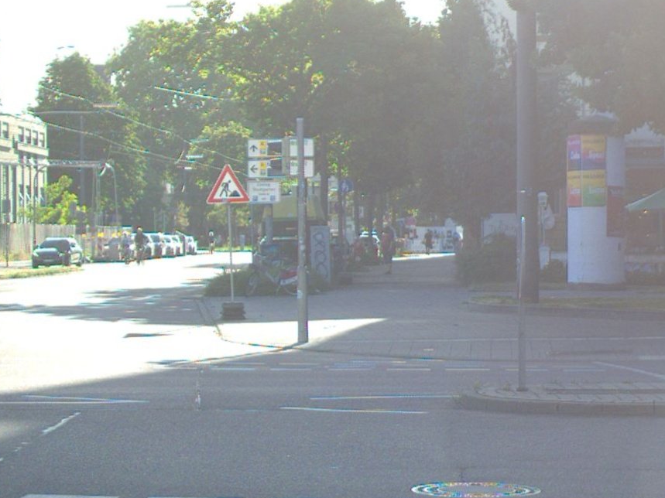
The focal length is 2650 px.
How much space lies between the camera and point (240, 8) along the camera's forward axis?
250 ft

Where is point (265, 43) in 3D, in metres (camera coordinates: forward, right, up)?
(73.40, -1.85, 5.62)

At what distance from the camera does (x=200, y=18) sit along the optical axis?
7585cm

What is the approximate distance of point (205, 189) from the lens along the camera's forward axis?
5076 cm

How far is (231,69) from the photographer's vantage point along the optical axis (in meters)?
76.5

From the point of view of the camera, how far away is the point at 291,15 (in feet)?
241

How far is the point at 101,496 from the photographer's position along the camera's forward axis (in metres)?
15.2

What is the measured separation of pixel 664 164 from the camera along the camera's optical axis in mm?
77344

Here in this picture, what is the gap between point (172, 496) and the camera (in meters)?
15.3

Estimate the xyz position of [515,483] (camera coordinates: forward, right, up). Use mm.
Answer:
(16331, 1127, -1440)

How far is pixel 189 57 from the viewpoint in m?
76.2

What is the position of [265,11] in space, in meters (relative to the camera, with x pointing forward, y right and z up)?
(74.81, -1.86, 6.64)
